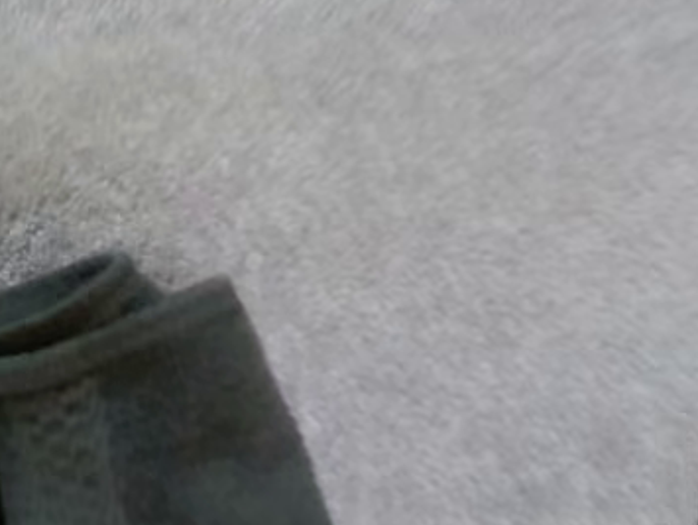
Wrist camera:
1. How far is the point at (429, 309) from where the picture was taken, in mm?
330 mm.
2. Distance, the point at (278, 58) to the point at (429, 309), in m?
0.081 m.
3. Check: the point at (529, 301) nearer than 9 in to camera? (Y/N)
N.
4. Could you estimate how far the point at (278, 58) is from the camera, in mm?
329 mm.
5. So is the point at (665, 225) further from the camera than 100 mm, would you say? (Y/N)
Y.
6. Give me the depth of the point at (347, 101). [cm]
33.1 cm.
